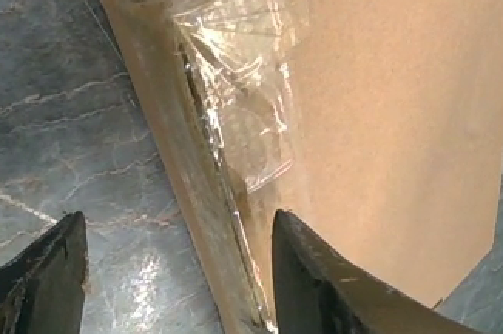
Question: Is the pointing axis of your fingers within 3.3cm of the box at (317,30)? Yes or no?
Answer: no

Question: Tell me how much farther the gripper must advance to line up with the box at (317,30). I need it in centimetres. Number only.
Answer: 2.9

